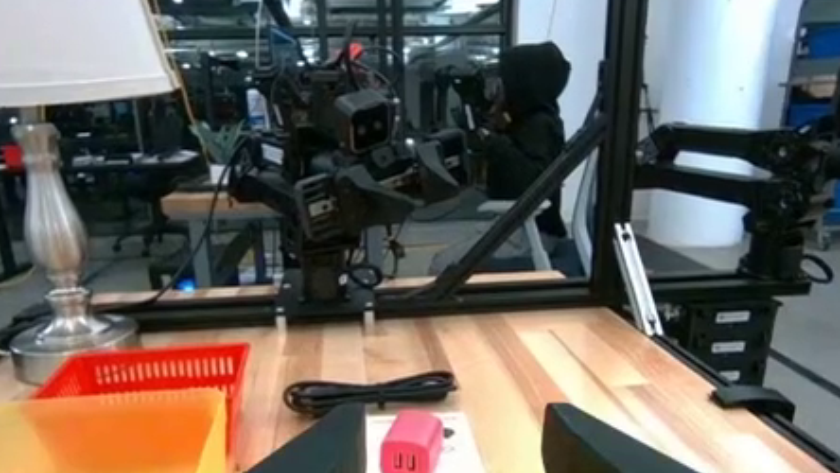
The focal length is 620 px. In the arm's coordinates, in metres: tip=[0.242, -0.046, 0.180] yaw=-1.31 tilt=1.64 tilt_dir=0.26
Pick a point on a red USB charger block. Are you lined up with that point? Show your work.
Red USB charger block: at (413, 436)
Where the gripper would land if it went straight down: below the picture
Gap right in the picture ≈ -0.008 m
Gap up in the picture ≈ 0.259 m
Picture right, in the arm's axes = (cos(yaw), sin(yaw)) = (cos(-1.31), sin(-1.31)) = (0.258, -0.966)
Picture up, in the arm's axes = (-sin(yaw), cos(yaw)) = (0.966, 0.258)
Move = gap right × picture right + gap up × picture up = -0.008 × (0.258, -0.966) + 0.259 × (0.966, 0.258) = (0.248, 0.075) m
Goal = tip + move = (0.242, -0.046) + (0.248, 0.075) = (0.490, 0.029) m
Length of the move = √(0.248² + 0.075²) = 0.259 m
Lined up (within 0.02 m)? 0.259 ≥ 0.02, so no
